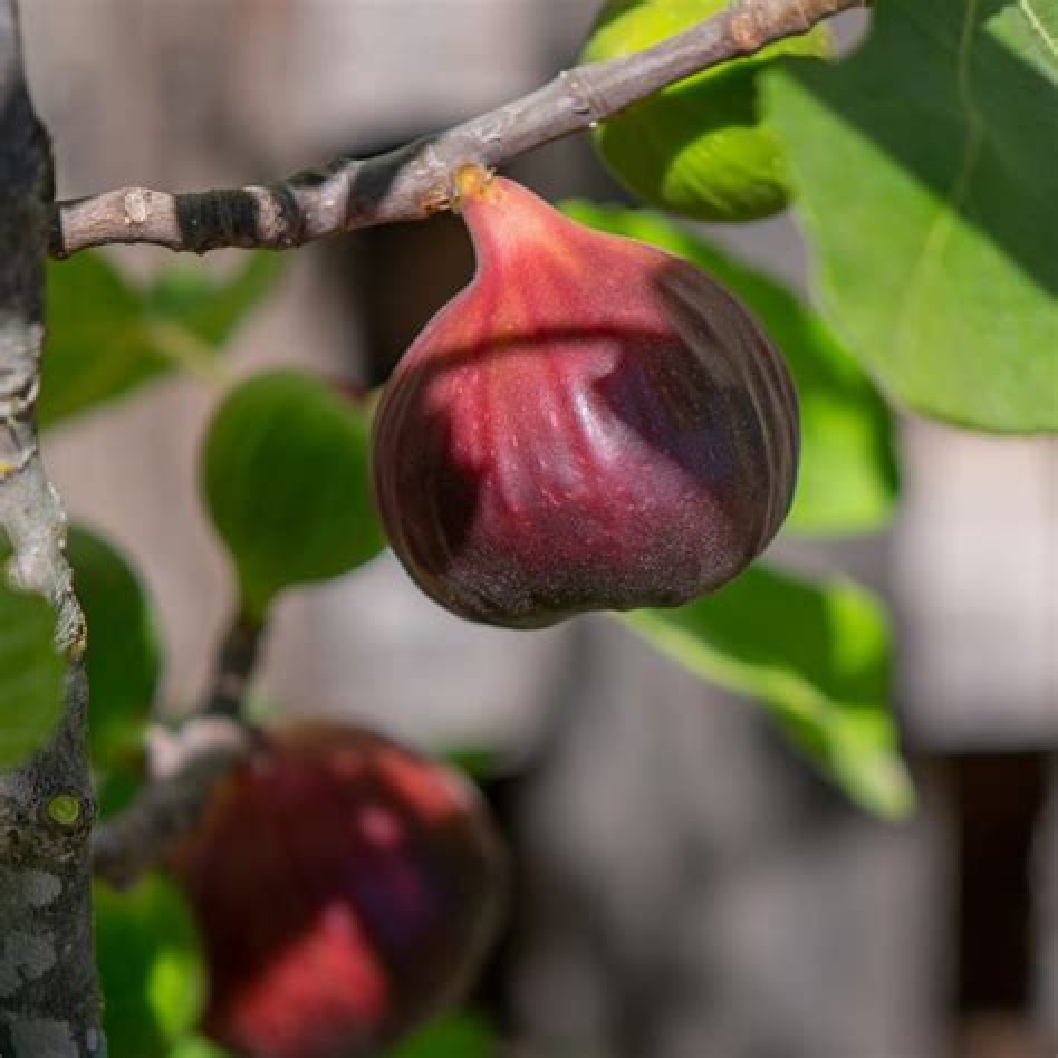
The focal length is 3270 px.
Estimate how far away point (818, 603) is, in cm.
51.8
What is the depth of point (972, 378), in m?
0.40
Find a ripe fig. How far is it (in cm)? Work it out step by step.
Pixel: (579, 425)
Edge pixels: (463, 175), (713, 585)
Size in the image = sqrt((713 - 463)**2 + (585 - 175)**2) = 480 px
Physical size ~ 5.4 cm
Distance from the camera = focal length * physical size / size in the image = 3270 * 5.4 / 480 = 36.8 cm
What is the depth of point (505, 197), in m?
0.38
